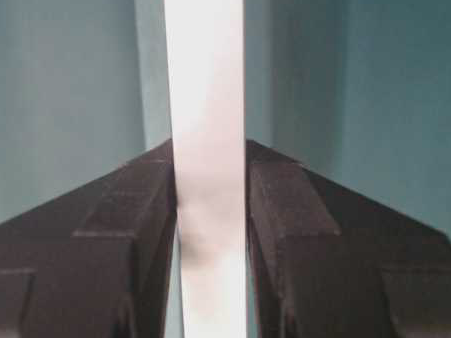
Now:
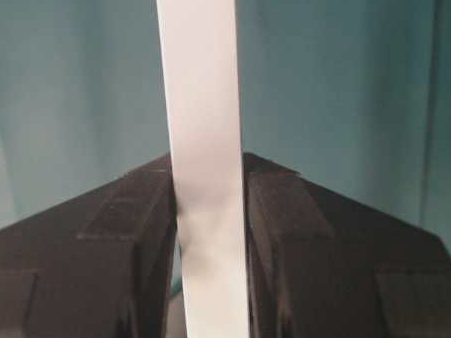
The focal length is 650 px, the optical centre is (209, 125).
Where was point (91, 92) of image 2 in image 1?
out of view
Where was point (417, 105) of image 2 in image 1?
out of view
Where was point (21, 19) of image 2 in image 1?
out of view
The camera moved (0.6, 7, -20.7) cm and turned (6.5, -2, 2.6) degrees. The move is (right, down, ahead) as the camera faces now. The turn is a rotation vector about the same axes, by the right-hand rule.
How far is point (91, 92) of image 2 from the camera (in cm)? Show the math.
Same point in image 1: out of view, so can't triangulate
Depth by eye ≈ 48.4 cm
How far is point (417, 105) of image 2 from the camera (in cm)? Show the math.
Same point in image 1: out of view, so can't triangulate
Depth by eye ≈ 48.0 cm
